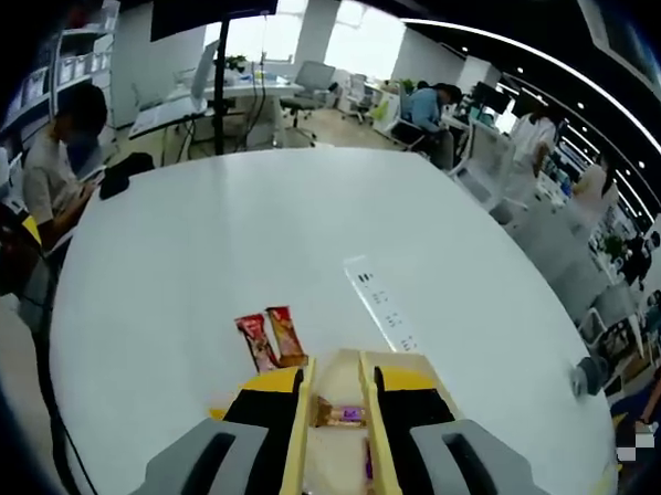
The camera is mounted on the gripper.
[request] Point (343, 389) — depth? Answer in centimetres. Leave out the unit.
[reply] 23.7
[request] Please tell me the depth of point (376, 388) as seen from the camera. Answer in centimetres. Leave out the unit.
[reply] 8.4
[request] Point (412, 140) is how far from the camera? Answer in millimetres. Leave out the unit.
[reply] 1985
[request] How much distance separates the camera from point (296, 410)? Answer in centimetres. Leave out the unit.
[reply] 6.4
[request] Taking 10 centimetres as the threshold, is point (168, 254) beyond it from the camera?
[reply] yes
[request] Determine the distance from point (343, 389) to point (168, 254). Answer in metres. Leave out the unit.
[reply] 0.335
